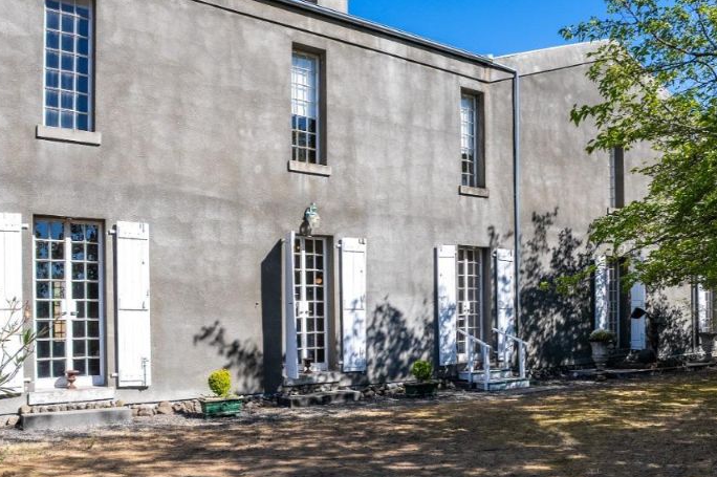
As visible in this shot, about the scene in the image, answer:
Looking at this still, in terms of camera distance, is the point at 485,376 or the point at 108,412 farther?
the point at 485,376

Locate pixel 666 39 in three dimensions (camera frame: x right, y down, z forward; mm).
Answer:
(4152, -2688, 9335)

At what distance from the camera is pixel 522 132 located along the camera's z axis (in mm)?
15210

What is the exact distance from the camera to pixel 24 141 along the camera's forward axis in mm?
9864

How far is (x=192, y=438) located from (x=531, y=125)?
983 centimetres

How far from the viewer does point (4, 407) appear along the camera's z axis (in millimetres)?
9570

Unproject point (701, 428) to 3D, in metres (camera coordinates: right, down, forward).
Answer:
(4.37, 2.42, 8.90)

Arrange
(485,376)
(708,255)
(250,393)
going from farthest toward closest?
(485,376)
(250,393)
(708,255)

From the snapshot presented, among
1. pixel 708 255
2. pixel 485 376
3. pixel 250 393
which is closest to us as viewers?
pixel 708 255

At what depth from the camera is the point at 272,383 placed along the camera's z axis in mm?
11656

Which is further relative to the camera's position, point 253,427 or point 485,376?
point 485,376

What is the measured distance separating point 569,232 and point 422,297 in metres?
4.48

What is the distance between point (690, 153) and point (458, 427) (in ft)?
16.2

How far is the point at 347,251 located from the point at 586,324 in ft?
22.2

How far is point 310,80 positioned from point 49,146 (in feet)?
14.6

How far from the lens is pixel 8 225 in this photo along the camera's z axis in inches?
376

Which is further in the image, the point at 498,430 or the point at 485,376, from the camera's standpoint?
the point at 485,376

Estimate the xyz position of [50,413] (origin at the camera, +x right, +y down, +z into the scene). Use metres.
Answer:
(-3.80, 2.17, 9.56)

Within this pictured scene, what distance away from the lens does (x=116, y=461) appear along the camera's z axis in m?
7.85

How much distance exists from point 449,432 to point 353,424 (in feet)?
4.74

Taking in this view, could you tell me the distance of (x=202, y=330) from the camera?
36.3ft

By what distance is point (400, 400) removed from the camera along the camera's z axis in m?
12.2

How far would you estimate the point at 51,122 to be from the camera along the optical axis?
34.2ft
